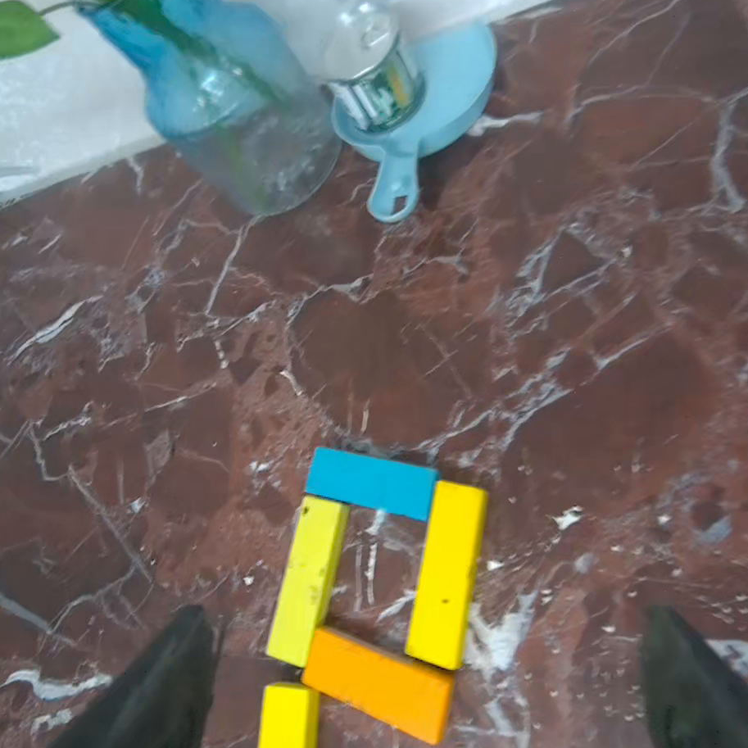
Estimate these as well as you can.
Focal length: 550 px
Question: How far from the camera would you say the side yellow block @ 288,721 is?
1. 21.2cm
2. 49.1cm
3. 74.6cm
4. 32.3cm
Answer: 4.

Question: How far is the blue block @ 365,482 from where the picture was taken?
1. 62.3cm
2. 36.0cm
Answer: 2.

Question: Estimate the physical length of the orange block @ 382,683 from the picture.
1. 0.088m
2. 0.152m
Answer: 1.

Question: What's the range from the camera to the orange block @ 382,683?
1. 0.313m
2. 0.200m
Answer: 1.

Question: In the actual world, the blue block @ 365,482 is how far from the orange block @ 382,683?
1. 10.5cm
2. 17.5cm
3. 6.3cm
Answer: 1.

